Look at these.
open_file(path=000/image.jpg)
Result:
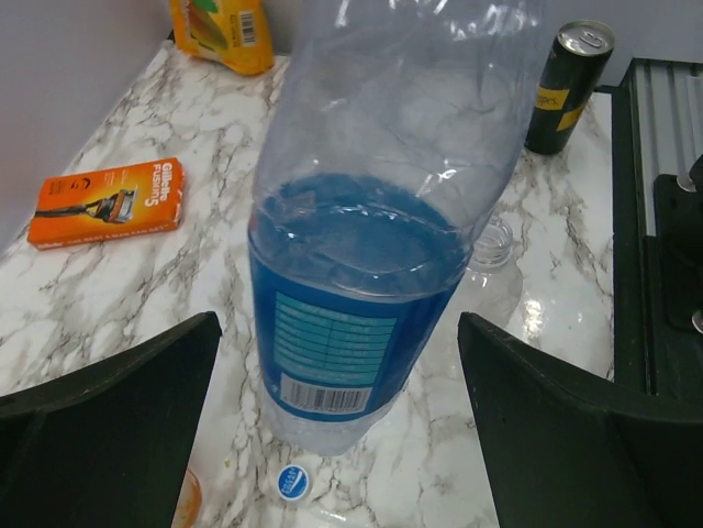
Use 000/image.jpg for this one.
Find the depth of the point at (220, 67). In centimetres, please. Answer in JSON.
{"answer_cm": 67.9}
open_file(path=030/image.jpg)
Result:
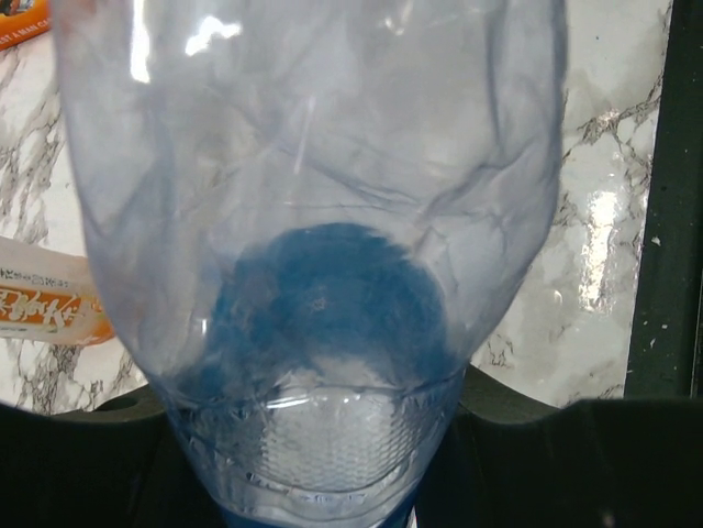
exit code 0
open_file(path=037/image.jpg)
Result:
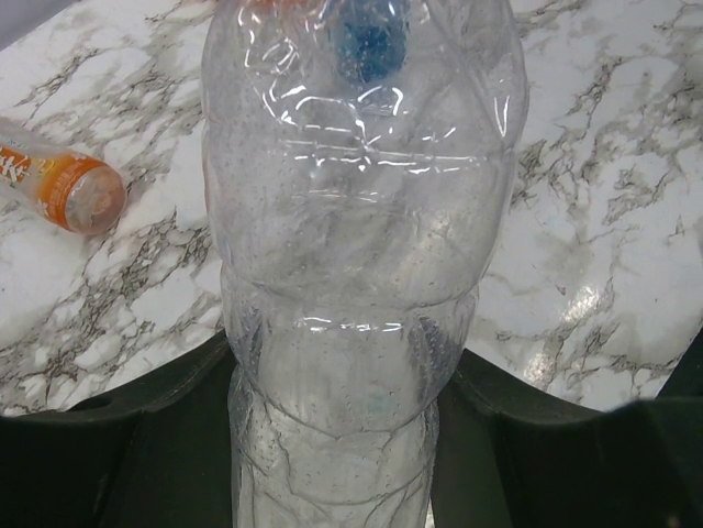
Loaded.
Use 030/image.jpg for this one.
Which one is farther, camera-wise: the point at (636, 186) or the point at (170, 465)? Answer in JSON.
{"answer": "point at (636, 186)"}
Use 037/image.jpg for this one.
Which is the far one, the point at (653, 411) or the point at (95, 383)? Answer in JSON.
{"answer": "point at (95, 383)"}
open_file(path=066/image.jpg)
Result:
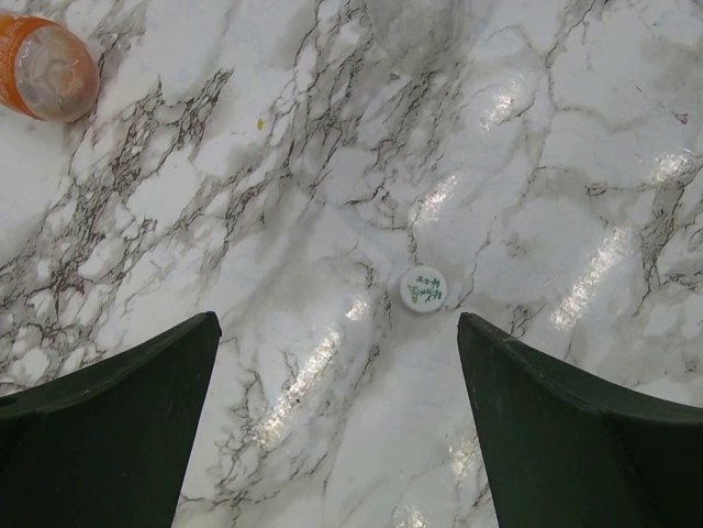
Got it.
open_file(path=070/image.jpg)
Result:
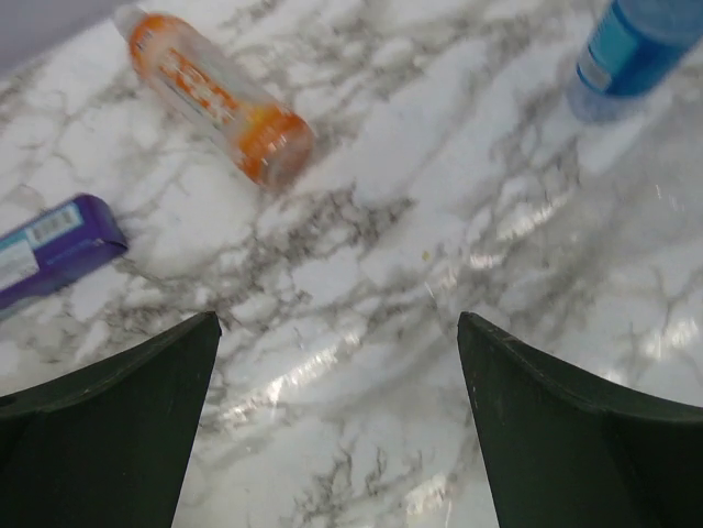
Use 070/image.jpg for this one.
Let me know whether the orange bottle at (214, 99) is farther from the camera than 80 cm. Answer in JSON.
{"answer": false}
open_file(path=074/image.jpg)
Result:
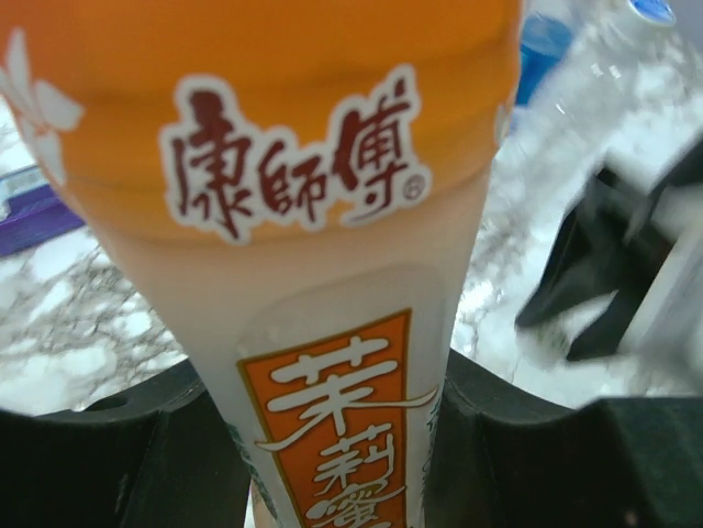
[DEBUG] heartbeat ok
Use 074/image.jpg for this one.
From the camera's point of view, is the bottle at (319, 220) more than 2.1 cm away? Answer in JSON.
{"answer": true}
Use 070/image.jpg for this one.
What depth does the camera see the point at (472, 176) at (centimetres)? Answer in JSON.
{"answer_cm": 37.2}
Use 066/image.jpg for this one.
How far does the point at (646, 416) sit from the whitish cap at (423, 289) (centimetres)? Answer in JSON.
{"answer_cm": 20.3}
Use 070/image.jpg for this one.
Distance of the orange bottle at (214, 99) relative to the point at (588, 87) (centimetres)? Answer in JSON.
{"answer_cm": 29.3}
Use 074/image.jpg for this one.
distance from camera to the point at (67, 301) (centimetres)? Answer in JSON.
{"answer_cm": 35.1}
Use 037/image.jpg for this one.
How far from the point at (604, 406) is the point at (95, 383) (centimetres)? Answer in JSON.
{"answer_cm": 41.6}
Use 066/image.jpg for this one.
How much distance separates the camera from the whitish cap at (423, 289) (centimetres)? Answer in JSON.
{"answer_cm": 26.5}
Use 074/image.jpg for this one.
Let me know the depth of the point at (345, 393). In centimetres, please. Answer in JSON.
{"answer_cm": 6.9}
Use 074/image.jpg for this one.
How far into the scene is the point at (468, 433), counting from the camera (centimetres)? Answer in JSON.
{"answer_cm": 6.1}
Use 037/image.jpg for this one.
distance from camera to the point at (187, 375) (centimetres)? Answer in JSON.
{"answer_cm": 9.1}
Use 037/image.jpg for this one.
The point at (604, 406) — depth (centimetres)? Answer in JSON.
{"answer_cm": 34.5}
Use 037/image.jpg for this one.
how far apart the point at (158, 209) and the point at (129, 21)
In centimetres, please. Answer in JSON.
{"answer_cm": 23.9}
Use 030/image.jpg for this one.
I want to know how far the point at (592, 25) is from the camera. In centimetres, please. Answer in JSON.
{"answer_cm": 29.1}
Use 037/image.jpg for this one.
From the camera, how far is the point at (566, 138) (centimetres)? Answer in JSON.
{"answer_cm": 42.5}
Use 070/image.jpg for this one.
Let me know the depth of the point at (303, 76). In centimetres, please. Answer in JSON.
{"answer_cm": 40.3}
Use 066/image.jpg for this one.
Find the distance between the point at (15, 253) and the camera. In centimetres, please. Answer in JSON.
{"answer_cm": 32.0}
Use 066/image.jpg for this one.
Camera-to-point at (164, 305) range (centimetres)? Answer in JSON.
{"answer_cm": 30.0}
